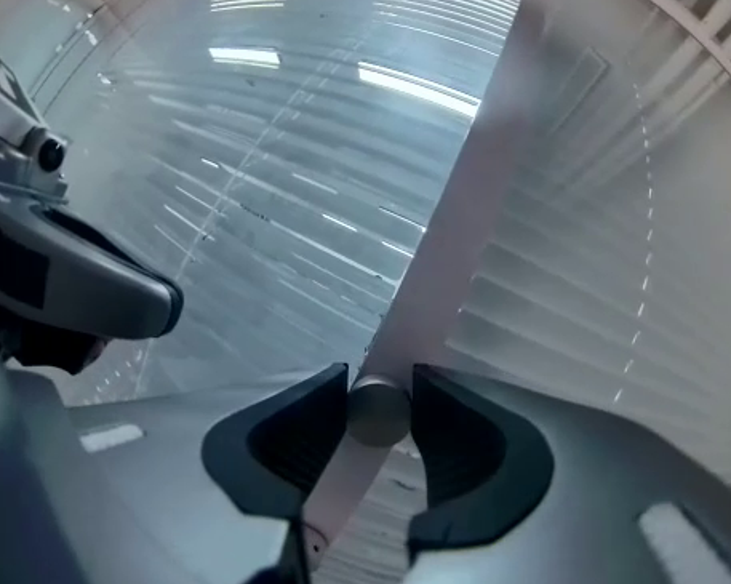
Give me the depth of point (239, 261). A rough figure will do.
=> Approx. 7 in
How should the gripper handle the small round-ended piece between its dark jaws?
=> Hold it steady with gentle, even pressure
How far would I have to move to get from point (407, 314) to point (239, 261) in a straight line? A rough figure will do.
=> Approx. 5 in
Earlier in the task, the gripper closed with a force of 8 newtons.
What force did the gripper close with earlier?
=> 8 newtons
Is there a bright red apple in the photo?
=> No, there is no bright red apple in view.
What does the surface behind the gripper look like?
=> Pale and shiny, with streaky parallel lines
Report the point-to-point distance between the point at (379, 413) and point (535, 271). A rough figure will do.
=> Approx. 5 in
